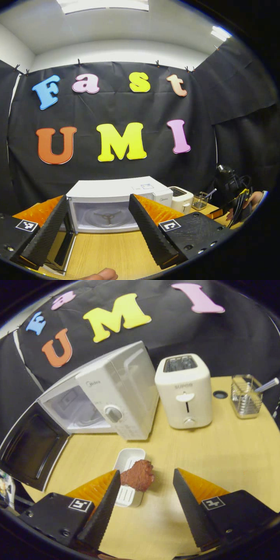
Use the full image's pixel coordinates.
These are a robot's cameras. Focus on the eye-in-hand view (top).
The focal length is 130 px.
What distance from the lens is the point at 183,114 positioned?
0.997 meters

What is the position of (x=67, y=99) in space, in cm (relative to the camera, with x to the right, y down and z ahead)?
(-52.2, -36.2, 77.7)

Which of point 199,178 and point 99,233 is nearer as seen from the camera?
point 99,233

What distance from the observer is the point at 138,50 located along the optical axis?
1.215m

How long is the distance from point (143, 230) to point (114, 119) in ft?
2.804

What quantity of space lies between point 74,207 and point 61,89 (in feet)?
3.101

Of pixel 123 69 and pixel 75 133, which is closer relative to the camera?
pixel 75 133

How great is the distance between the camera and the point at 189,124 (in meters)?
0.972

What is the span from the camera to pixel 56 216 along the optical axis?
0.245ft

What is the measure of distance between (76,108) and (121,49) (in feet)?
3.839

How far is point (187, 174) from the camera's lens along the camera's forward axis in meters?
0.904

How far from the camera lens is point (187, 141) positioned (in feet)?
3.141

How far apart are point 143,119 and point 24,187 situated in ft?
3.562

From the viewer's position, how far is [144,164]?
2.865 ft

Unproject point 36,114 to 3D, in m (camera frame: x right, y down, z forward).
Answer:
(-0.746, -0.232, 0.659)

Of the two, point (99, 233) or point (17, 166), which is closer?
point (99, 233)

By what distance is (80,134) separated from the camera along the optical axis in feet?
2.539
